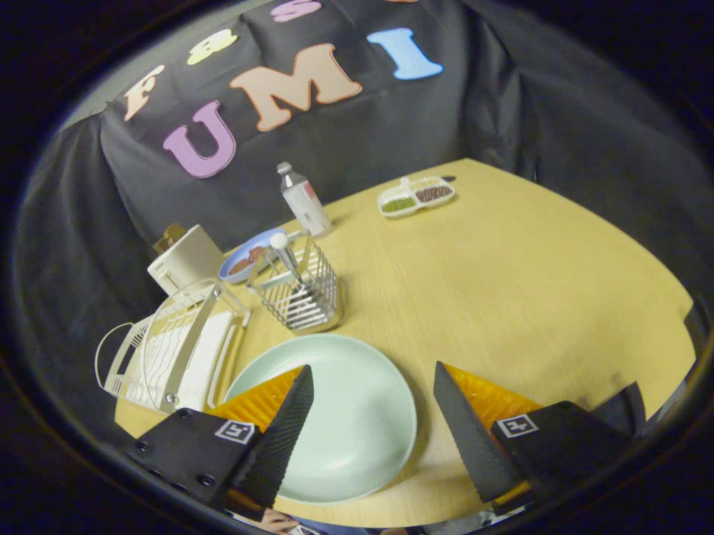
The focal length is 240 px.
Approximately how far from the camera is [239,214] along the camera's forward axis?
845mm

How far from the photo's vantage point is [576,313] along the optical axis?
0.153 meters

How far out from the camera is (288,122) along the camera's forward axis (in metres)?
0.630

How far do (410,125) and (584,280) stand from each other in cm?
69.2

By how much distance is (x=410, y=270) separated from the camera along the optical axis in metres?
0.315

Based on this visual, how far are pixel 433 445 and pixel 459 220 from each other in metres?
0.355

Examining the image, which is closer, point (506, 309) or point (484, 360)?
point (484, 360)

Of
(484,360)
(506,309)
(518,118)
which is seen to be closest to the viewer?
(484,360)

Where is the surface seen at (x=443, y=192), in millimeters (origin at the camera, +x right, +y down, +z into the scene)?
(166, -171, 433)

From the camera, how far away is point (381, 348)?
234 millimetres

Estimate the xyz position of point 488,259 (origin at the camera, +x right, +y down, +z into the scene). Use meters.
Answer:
(0.158, -0.012, 0.265)

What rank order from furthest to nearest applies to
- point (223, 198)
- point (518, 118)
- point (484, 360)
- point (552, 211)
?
point (223, 198) → point (518, 118) → point (552, 211) → point (484, 360)

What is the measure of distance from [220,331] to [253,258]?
235 millimetres

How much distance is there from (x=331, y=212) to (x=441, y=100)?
53.8cm

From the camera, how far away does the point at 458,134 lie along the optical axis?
60.6 cm

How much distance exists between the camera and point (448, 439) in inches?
5.06

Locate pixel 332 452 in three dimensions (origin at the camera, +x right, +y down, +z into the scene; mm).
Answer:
(-26, 184, 151)

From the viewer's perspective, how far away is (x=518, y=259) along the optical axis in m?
0.242

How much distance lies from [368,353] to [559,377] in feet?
0.572

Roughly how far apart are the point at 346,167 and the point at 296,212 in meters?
0.365

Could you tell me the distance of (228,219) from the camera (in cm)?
85.5

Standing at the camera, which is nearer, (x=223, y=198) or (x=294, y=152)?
(x=294, y=152)

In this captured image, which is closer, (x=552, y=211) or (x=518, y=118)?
(x=552, y=211)
